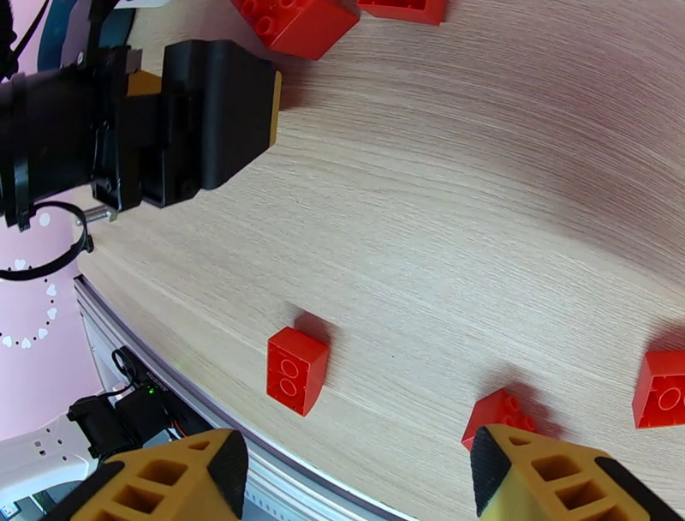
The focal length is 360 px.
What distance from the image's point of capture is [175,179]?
11.9cm

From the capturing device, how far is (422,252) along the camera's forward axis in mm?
167

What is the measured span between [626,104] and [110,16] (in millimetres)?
377

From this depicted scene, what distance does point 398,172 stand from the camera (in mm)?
160

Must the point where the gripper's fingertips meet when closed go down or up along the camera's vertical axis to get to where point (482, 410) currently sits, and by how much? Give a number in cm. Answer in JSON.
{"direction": "down", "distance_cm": 2.1}

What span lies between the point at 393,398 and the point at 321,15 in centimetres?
20.4

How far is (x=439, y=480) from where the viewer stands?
209 mm

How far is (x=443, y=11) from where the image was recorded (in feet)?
0.401

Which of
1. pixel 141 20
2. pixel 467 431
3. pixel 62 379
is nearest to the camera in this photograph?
pixel 467 431

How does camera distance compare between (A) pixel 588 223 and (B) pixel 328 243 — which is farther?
(B) pixel 328 243

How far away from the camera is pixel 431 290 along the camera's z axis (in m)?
0.171

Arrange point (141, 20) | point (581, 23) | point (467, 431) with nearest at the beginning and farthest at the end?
point (581, 23) → point (467, 431) → point (141, 20)

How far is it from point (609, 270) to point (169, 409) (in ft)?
1.469

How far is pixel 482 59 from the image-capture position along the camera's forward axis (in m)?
0.124

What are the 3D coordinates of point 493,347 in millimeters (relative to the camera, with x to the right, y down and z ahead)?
(68, 38, 163)

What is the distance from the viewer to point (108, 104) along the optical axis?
9.6 cm

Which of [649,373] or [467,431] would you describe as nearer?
[649,373]

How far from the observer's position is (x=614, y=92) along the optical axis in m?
0.100

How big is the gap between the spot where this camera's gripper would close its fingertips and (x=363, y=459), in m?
0.172

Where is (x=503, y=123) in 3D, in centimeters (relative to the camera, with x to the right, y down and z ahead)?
(6.1, -6.0, 13.0)

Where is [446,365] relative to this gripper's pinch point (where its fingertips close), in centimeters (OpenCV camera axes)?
(4.6, 0.1, 9.0)

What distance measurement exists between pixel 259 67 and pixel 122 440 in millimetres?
381

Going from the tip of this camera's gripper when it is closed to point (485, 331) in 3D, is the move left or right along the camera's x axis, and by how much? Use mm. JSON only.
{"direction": "right", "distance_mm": 60}

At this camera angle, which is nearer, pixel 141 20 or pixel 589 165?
pixel 589 165

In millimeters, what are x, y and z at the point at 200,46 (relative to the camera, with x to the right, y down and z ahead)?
(-55, -80, 101)

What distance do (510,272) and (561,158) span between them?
0.056 m

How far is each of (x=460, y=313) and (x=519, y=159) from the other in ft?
0.251
